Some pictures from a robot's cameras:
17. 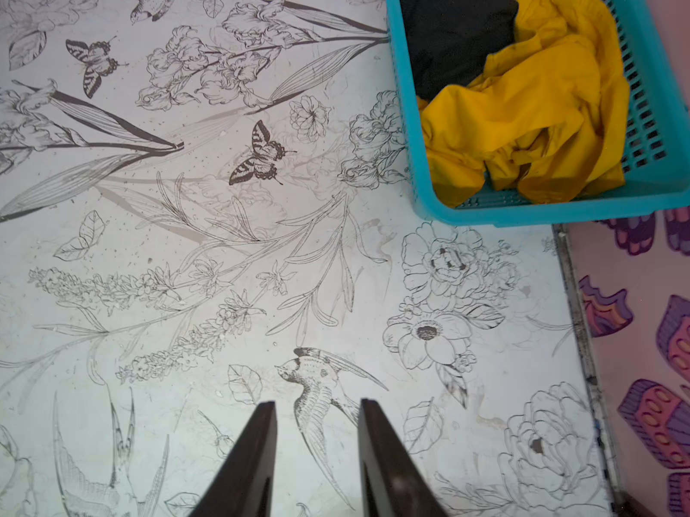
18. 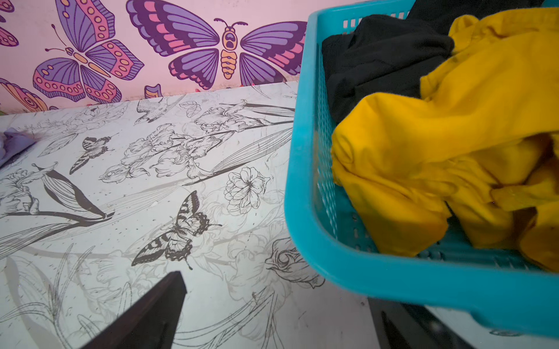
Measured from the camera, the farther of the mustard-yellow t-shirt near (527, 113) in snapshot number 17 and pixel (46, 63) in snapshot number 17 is pixel (46, 63) in snapshot number 17.
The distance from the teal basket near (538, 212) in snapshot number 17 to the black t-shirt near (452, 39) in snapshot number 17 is 0.191 meters.
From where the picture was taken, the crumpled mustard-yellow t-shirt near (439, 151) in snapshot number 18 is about 0.117 meters away.
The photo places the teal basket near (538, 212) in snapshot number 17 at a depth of 0.266 meters.
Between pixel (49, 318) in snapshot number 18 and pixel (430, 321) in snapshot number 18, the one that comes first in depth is pixel (430, 321) in snapshot number 18.
